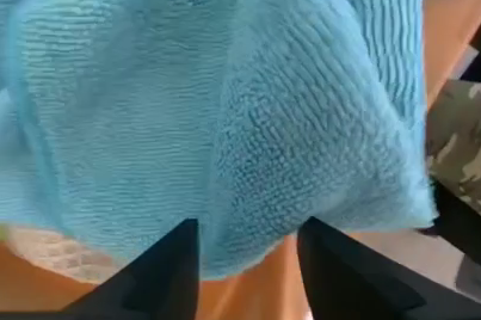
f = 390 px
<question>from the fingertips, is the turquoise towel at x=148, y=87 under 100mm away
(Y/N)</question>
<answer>Y</answer>
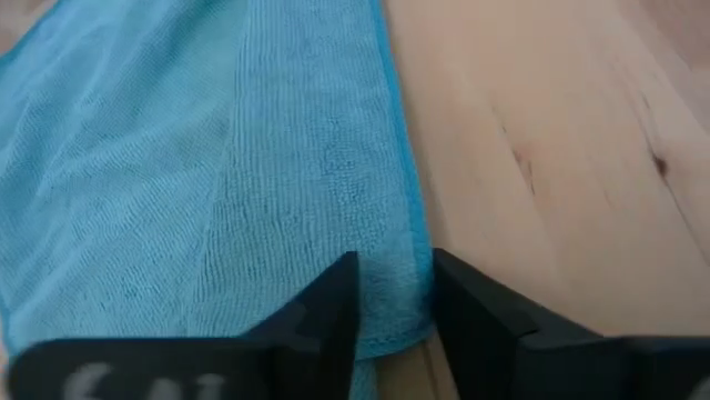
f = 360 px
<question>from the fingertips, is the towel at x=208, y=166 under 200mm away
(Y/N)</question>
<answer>Y</answer>
